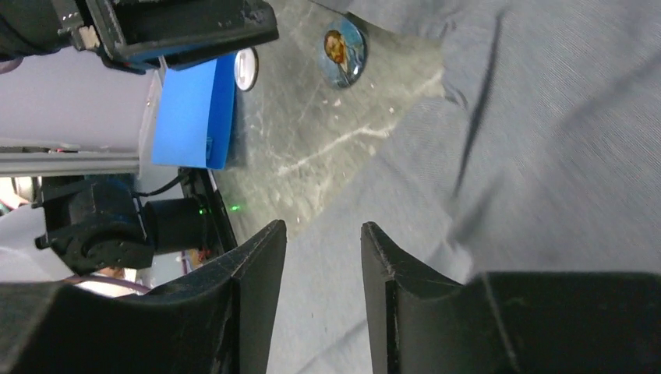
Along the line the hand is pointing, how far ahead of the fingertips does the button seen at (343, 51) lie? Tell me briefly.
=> The button seen at (343, 51): 13.2 cm.
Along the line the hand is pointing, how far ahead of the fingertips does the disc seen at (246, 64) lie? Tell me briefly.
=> The disc seen at (246, 64): 21.6 cm.
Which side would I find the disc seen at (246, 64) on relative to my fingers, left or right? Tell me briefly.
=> Easy: left.
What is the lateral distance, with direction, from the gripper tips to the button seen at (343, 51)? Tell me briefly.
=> 1.0 cm right or so.
